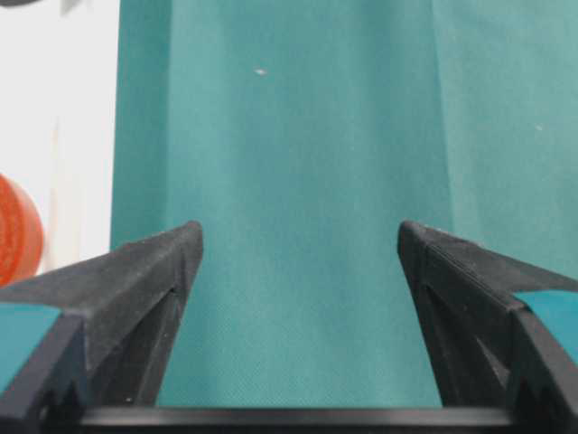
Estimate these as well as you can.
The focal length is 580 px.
Operator: depth from camera for the point at (116,319)
Tell me briefly.
Robot: Roughly 10.4 cm from the viewpoint.
Operator: What depth does the camera see the point at (386,25) at? Tell me briefly.
Robot: I'd say 28.1 cm.
Operator: is the point at (63,69) closer than 20 cm to the camera
Robot: No
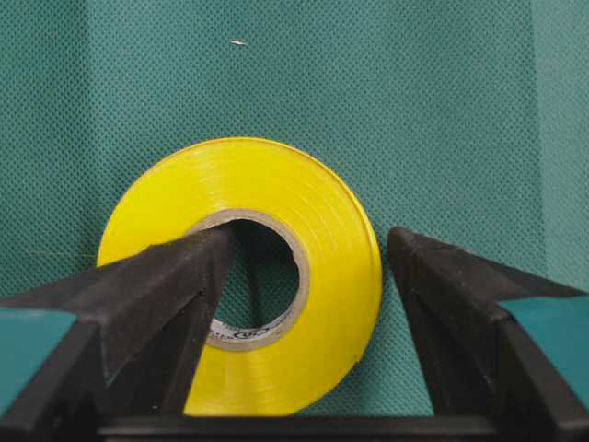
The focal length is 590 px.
Operator: depth from camera for the point at (441,391)
Tell me briefly.
Robot: Roughly 12.3 cm from the viewpoint.
Operator: What depth does the camera see the point at (574,254) at? Tell me briefly.
Robot: I'd say 15.6 cm.
Operator: is the point at (483,164) closer than 40 cm to the camera
Robot: Yes
